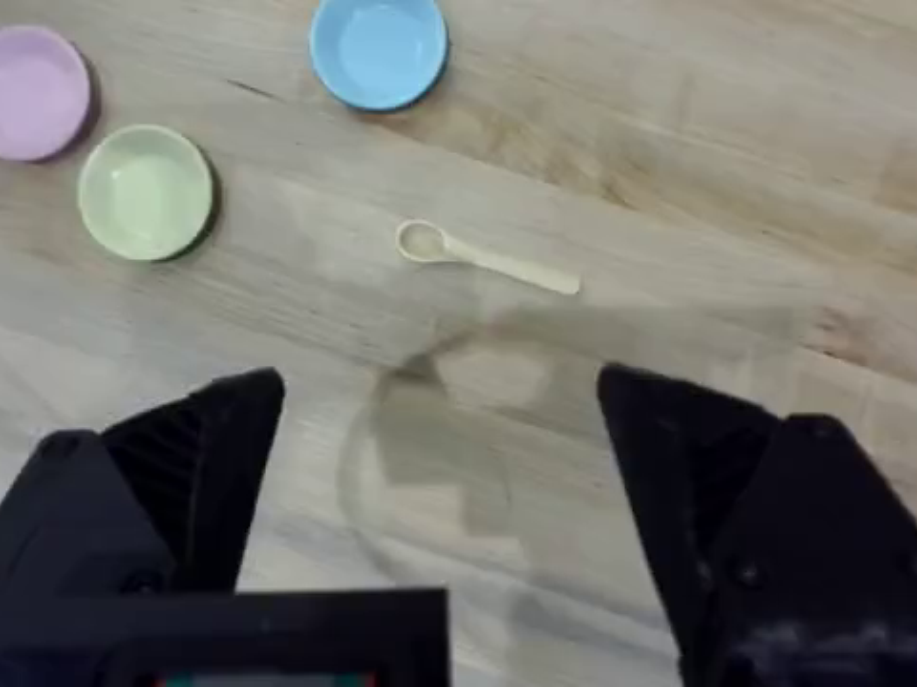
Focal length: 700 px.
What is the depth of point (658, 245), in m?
0.406
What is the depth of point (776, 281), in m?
0.403
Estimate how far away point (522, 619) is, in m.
0.407
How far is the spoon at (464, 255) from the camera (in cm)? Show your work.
Real span ~ 11.0 cm
Endpoints: (397, 233), (576, 293)
Apparent span = sqrt((576 - 397)**2 + (293 - 233)**2) = 189 px
Distance from the camera = focal length * real span / apparent span = 700 * 11.0 / 189 = 40.7 cm
